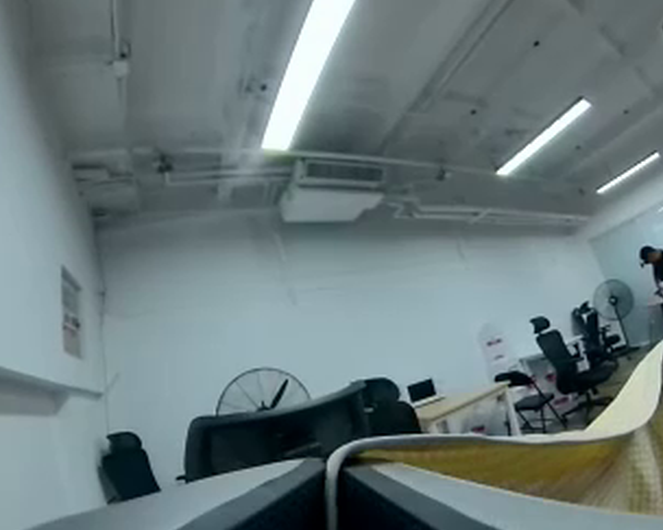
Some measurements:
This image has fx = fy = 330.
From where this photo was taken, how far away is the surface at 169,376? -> 252.0 cm.
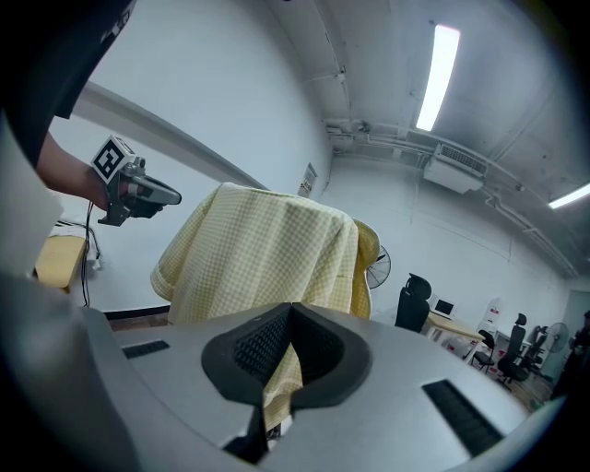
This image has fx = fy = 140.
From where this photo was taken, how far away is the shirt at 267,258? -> 16.7 cm.
